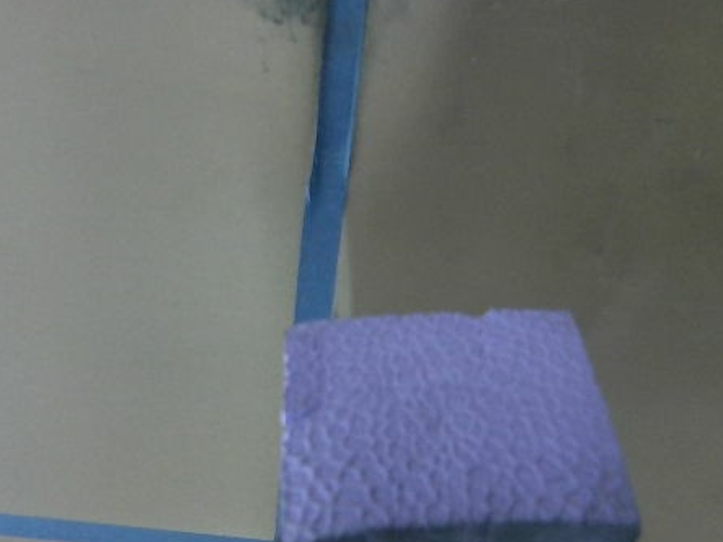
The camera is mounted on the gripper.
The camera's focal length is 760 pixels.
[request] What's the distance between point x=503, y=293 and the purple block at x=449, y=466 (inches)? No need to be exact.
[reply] 4 inches
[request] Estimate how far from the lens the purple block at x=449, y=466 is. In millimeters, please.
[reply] 118 millimeters
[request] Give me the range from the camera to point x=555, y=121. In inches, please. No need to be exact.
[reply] 7 inches
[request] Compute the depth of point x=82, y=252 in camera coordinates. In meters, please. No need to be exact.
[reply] 0.20 meters
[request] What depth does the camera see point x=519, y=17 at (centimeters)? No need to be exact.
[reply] 17 centimeters
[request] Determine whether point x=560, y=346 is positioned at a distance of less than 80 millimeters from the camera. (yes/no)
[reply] no
